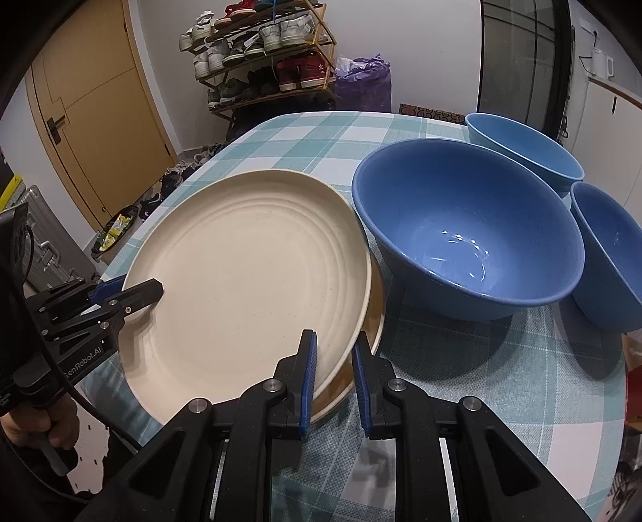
For my depth test, please say which of the surface at (281, 272) and the surface at (331, 358) is the farther object. Reply in plain English. Answer: Between the surface at (281, 272) and the surface at (331, 358), the more distant from the lens is the surface at (281, 272).
I need the actual distance from the surface at (331, 358) to the surface at (423, 325), not the on-screen one. Report lengths in cm. Reply in plain English. Answer: The surface at (331, 358) and the surface at (423, 325) are 9 cm apart.
i need the depth for the surface at (423, 325)
Report lengths in cm. Reply in plain English. Answer: The estimated depth of the surface at (423, 325) from the camera is 17 cm.
